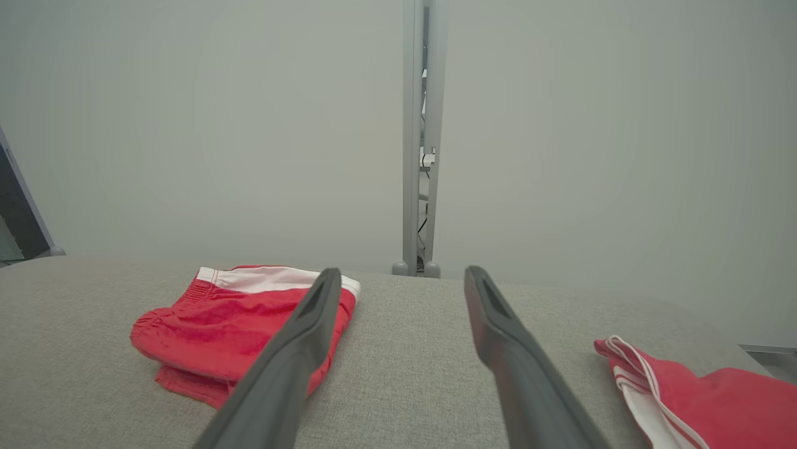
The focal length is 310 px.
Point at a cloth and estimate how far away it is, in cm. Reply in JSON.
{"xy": [206, 335], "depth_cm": 24.4}
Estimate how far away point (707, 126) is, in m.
0.526
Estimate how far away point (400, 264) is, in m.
0.727
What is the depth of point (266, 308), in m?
0.279
